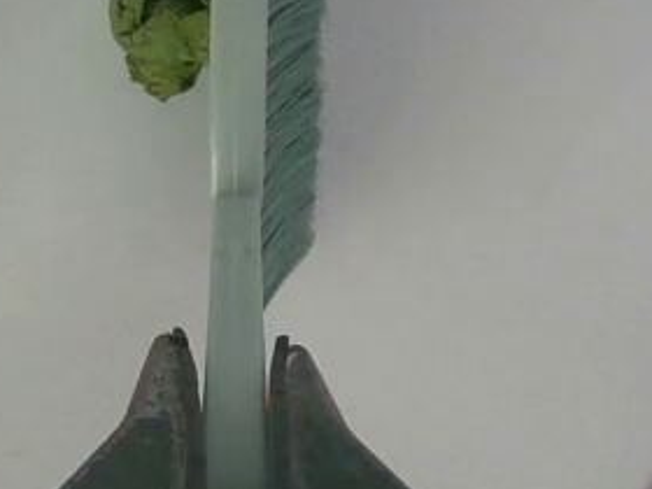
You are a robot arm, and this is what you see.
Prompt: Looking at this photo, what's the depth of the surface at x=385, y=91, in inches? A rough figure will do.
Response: 11

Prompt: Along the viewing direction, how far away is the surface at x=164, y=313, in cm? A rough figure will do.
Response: 31

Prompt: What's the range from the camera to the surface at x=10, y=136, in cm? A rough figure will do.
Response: 27

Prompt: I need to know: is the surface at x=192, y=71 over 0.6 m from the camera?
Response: No.

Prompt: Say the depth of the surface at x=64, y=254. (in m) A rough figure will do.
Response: 0.29

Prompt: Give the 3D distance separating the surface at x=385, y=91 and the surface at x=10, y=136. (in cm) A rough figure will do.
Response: 11

